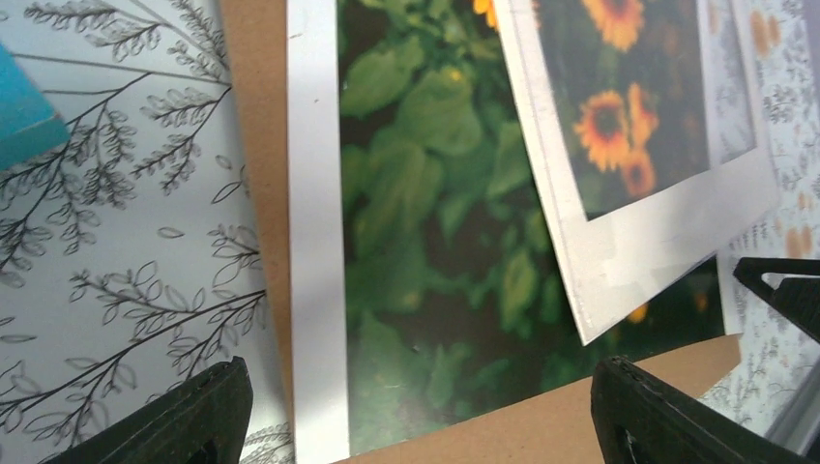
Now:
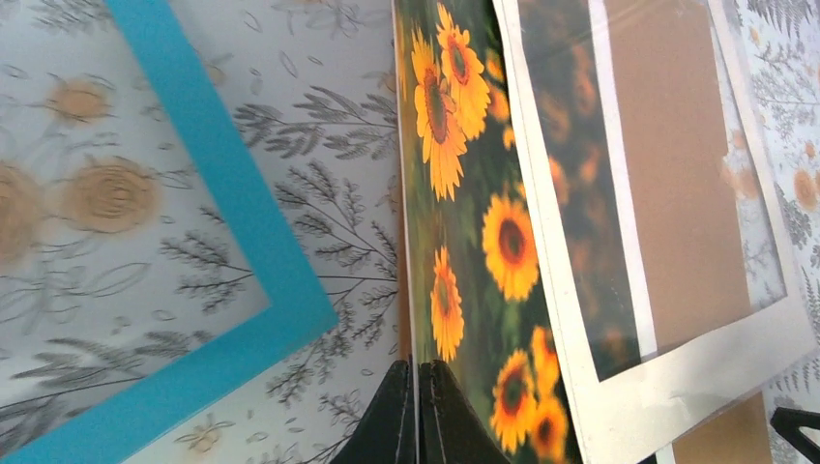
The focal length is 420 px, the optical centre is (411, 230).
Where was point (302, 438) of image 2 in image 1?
[36, 351]
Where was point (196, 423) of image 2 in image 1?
out of view
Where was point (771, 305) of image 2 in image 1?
[726, 159]
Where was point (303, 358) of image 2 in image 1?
[19, 207]
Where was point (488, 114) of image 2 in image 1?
out of view
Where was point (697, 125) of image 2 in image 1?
out of view
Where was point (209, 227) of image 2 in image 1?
out of view
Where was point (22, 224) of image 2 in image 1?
out of view
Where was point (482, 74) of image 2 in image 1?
out of view
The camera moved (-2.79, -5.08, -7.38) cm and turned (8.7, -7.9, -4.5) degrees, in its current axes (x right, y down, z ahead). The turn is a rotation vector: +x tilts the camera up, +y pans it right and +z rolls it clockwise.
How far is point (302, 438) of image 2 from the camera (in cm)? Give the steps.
Match in image 1: (36, 351)
Lens distortion: small
With the camera's turn undone = (36, 351) rotated by (-8.7, 7.9, 4.5) degrees = (105, 380)
Parallax in x = 105 − 302 = -197 px
Pixels from centre = 105 − 411 = -306 px
Depth = (focal length × move right − pixels from centre × move ahead) / parallax = (420 × (-2.79) − (-306) × (-7.38)) / (-197) = (-1171.8 − 2258.28) / (-197) = -3430.08 / (-197) = 17.4 cm
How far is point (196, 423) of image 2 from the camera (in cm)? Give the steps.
Match in image 1: out of view, so can't triangulate
Estimated depth ≈ 15.7 cm
